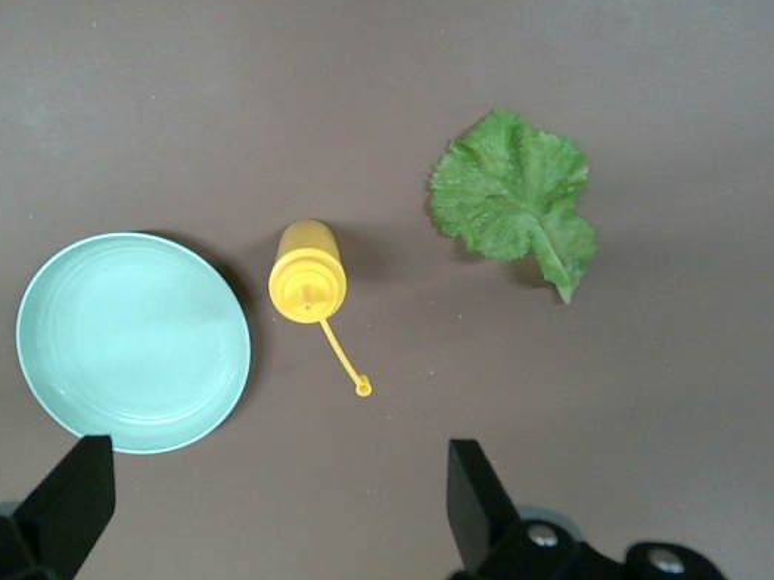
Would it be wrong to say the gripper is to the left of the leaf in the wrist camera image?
no
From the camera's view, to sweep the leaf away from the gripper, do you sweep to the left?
no
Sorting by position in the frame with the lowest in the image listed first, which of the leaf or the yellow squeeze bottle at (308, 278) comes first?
the yellow squeeze bottle
